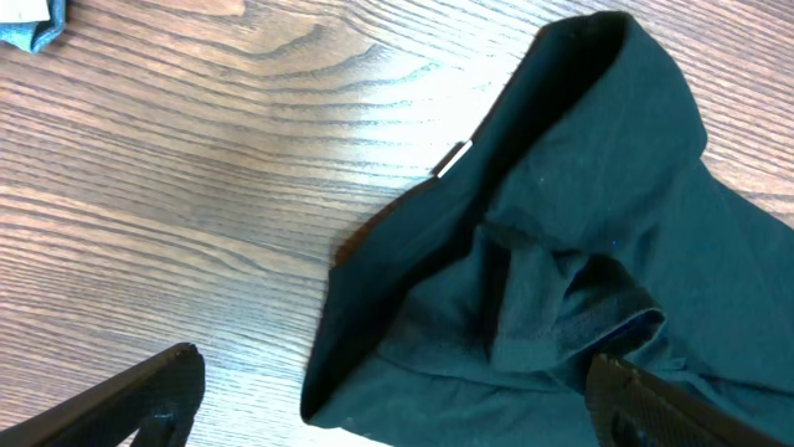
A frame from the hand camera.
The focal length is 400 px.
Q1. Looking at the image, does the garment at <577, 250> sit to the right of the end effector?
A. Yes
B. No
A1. A.

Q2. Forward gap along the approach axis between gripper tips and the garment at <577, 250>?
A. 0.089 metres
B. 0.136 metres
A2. B.

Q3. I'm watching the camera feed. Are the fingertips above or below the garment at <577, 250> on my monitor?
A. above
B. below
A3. B.

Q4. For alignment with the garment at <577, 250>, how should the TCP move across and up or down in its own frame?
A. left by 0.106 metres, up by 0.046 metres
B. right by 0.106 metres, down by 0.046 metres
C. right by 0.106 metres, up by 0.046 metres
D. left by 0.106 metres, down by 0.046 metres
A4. B.

